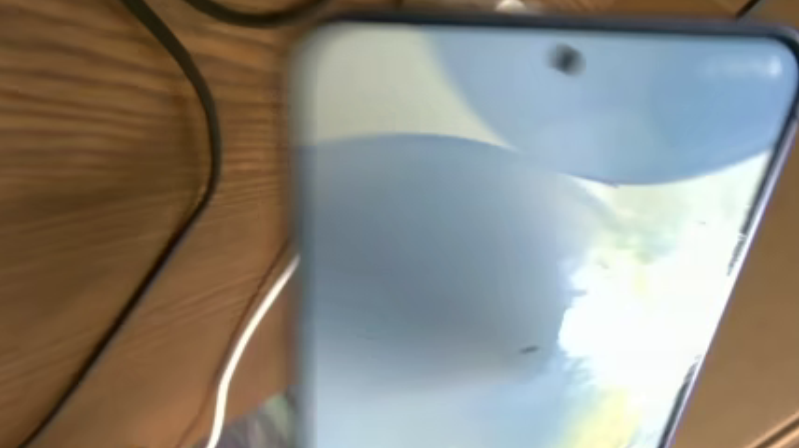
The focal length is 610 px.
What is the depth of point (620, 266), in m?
0.099
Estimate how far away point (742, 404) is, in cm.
64.8
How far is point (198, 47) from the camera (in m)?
0.224
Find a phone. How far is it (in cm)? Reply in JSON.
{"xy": [540, 154], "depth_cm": 8.7}
